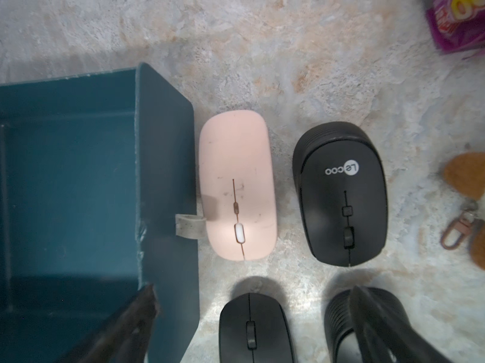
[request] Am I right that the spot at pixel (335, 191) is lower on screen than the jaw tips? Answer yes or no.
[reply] No.
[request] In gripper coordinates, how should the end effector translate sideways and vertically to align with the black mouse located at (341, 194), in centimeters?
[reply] Shift 5.5 cm to the right and 2.0 cm up.
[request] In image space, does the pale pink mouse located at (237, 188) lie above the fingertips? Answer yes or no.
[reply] Yes.
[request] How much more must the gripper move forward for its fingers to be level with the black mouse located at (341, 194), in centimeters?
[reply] 5.5 cm more.
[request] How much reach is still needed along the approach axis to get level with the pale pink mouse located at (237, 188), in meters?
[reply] 0.069 m in the pointing direction.
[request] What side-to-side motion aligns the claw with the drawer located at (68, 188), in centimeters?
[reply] Maybe 18.3 cm to the left.
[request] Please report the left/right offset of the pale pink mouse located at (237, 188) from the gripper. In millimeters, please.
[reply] 16 mm to the left, more or less.
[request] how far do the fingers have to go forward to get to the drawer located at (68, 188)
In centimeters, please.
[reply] About 10.8 cm along the axis.
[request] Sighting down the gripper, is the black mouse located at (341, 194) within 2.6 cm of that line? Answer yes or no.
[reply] No.
